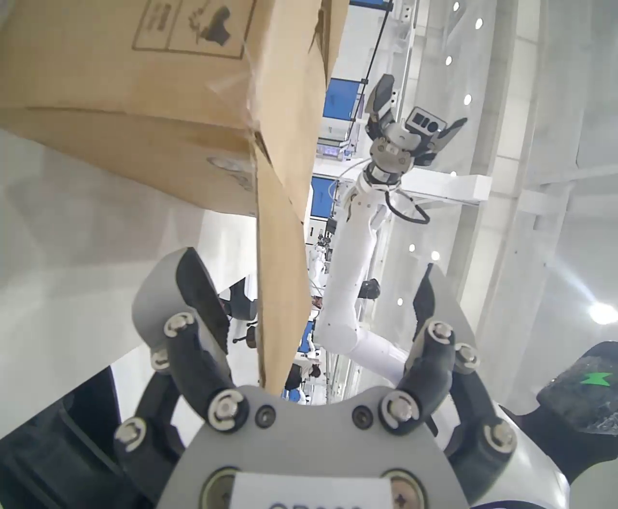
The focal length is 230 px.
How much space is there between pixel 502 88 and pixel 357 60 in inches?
153.86

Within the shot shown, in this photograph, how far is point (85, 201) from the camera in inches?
7.05

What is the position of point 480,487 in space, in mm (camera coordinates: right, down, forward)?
(45, 64, 56)

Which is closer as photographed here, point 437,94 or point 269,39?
point 269,39

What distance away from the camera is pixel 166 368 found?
0.249ft

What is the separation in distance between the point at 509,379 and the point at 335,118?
6494mm

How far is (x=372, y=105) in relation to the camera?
31.6 centimetres

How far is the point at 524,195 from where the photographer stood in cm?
490.7

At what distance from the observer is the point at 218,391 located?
0.068 metres

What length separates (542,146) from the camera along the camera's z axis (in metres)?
4.568

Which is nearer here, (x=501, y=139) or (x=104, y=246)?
(x=104, y=246)

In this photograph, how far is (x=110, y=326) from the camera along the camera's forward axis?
222 mm

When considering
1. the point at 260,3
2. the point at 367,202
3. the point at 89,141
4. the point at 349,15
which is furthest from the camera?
the point at 349,15

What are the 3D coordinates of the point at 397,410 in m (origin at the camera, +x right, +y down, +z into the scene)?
(0.022, 0.042, 0.060)

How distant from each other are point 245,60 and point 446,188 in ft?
20.600

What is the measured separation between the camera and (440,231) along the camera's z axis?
6.125 m

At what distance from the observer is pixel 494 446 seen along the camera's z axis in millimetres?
60

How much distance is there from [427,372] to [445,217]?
696.2cm

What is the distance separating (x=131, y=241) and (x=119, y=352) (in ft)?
0.398

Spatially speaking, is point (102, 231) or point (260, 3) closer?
point (260, 3)

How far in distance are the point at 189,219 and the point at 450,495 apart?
0.374m

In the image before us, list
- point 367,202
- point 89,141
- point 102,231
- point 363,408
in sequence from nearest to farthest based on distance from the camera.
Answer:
1. point 363,408
2. point 89,141
3. point 102,231
4. point 367,202

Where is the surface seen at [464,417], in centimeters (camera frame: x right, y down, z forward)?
(4.8, 5.2, 7.0)
